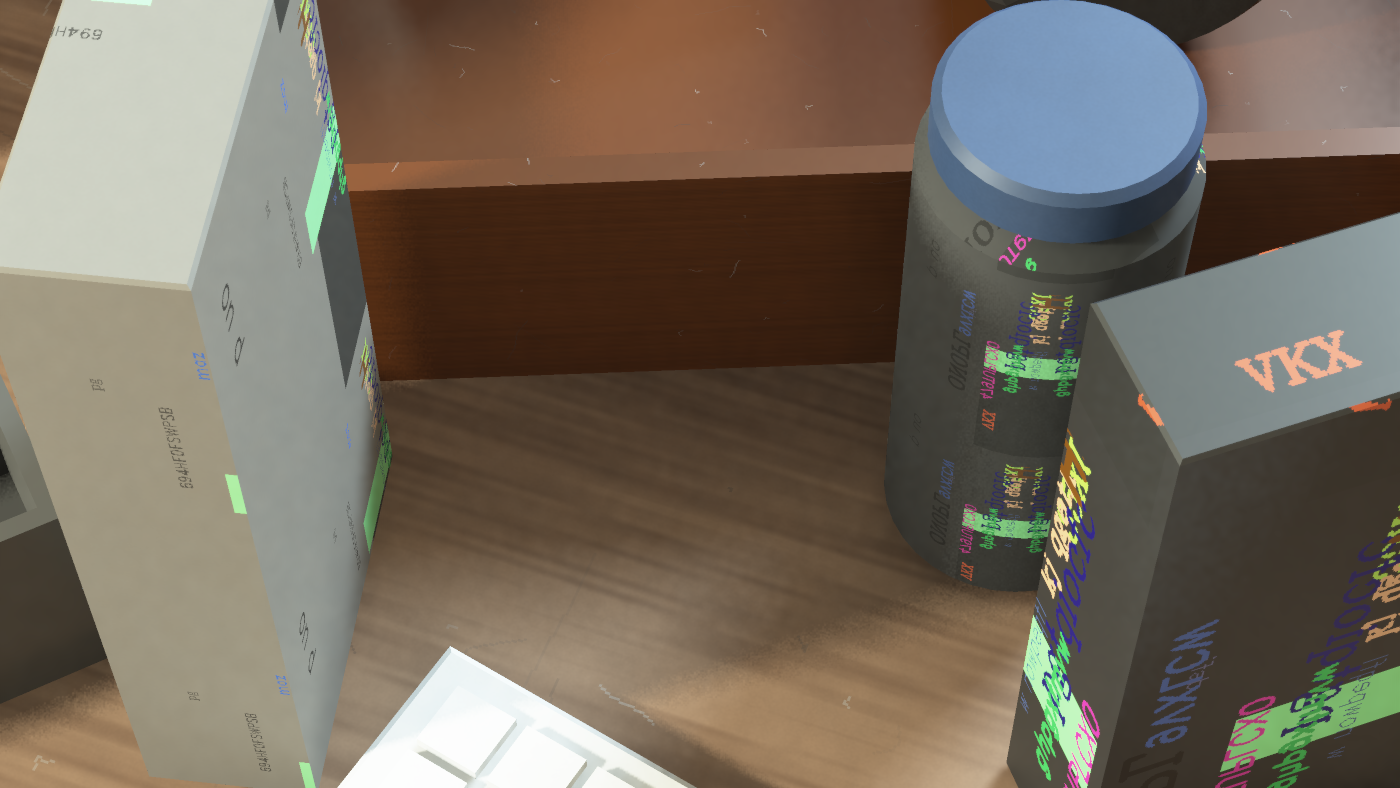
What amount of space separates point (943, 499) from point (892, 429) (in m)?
0.02

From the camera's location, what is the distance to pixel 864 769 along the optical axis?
0.64 m

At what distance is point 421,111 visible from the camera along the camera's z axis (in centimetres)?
75.0

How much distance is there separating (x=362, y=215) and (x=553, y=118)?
0.367 feet

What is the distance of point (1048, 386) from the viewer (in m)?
0.59

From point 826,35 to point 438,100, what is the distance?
0.352ft

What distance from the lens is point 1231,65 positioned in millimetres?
759

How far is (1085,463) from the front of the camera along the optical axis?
52.5cm

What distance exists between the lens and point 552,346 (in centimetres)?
69.4

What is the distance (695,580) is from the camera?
66.9cm

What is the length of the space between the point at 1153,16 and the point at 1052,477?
0.17 metres

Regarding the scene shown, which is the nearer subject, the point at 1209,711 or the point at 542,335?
the point at 1209,711

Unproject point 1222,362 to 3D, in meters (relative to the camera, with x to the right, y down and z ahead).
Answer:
(0.091, -0.005, 0.489)

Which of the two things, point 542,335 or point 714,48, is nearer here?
point 542,335

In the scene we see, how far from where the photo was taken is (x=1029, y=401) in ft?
1.96

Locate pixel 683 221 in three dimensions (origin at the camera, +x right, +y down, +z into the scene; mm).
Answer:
(-4, -40, 656)
